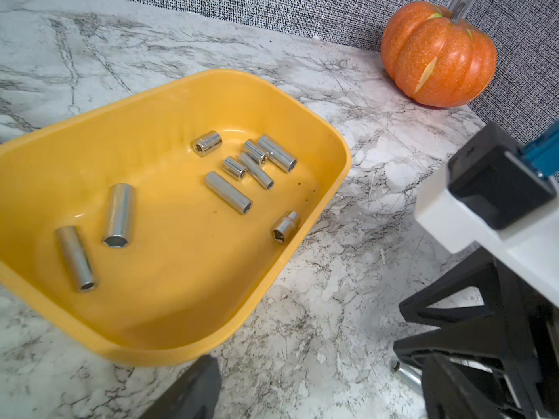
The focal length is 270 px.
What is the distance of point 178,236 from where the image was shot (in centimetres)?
22.4

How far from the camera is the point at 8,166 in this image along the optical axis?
16.6cm

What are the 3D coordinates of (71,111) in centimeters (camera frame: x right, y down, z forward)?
(-18.4, -8.3, 27.2)

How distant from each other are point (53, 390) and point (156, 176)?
0.487ft

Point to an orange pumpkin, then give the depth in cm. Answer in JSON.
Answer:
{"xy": [438, 56], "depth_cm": 40.9}

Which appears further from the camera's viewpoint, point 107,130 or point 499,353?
point 107,130

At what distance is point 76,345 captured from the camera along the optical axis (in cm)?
17.3

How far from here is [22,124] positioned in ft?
0.83

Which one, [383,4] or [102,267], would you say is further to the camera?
[383,4]

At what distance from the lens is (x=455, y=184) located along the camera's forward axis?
9.9 centimetres

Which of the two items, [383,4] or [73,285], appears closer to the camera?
[73,285]

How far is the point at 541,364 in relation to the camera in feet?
0.35

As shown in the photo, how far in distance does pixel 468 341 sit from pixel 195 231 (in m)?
0.20

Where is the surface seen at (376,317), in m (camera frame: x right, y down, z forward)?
(0.086, 0.090, 0.223)

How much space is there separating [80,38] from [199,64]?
0.395 feet

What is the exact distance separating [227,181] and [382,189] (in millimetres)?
188

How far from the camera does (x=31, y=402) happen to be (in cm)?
15.6

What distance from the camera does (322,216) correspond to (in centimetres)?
27.4
